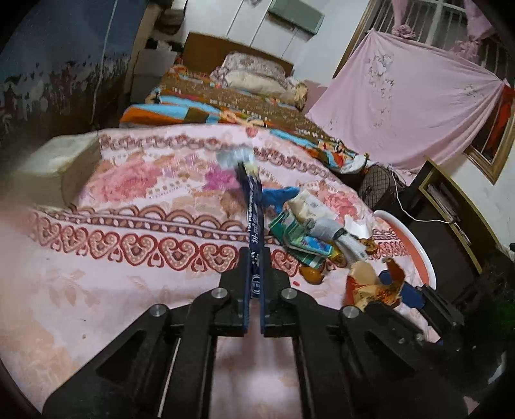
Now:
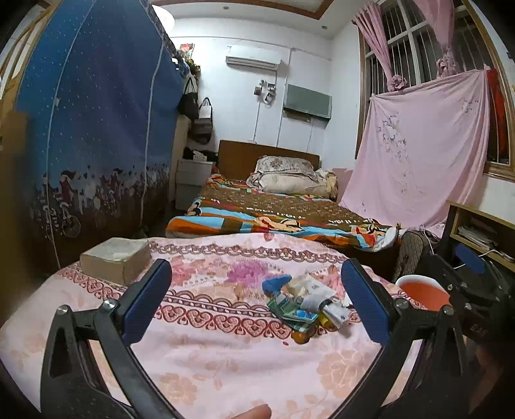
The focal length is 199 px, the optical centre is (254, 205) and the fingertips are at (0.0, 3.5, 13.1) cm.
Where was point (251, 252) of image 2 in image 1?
[233, 149]
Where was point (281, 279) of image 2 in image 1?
[288, 193]
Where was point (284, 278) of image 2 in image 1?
[291, 192]
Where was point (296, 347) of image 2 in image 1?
[311, 290]
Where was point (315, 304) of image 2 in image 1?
[330, 233]
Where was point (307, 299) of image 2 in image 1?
[321, 224]
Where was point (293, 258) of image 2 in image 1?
[282, 163]
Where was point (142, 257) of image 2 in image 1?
[89, 158]
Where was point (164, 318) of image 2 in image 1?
[127, 259]
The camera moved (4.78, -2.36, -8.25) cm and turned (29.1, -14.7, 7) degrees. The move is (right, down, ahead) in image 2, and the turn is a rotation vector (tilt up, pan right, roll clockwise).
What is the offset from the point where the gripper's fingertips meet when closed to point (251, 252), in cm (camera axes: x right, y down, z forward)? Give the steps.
In image 1: (233, 149)
Lens distortion: small
Corrected for the turn = (233, 149) rotated by (-29.1, 14.7, -7) degrees = (285, 252)
Parallax in x = 285 − 251 = 34 px
Pixels from centre = 285 − 254 = 31 px
Depth = (focal length × move right − pixels from centre × move ahead) / parallax = (199 × 4.78 − 31 × (-8.25)) / 34 = (951.22 − (-255.75)) / 34 = 1206.97 / 34 = 35.5 cm
Right of the camera ≈ -0.4 cm
Down from the camera ≈ 8.6 cm
Offset = (right, down, depth) − fingertips = (-0.4, 8.6, 35.5) − (0.0, 3.5, 13.1) = (-0.4, 5.1, 22.4) cm
Would the fingertips close on that exact spot? no
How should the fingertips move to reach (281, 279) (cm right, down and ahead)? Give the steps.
In image 1: (288, 193)
Lens distortion: small
Corrected for the turn = (288, 193) rotated by (-29.1, 14.7, -7) degrees = (357, 296)
Parallax in x = 357 − 281 = 76 px
Pixels from centre = 357 − 254 = 103 px
Depth = (focal length × move right − pixels from centre × move ahead) / parallax = (199 × 4.78 − 103 × (-8.25)) / 76 = (951.22 − (-849.75)) / 76 = 1800.97 / 76 = 23.7 cm
Right of the camera ≈ 3.5 cm
Down from the camera ≈ 9.4 cm
Offset = (right, down, depth) − fingertips = (3.5, 9.4, 23.7) − (0.0, 3.5, 13.1) = (3.5, 5.9, 10.6) cm
Would the fingertips close on that exact spot? no
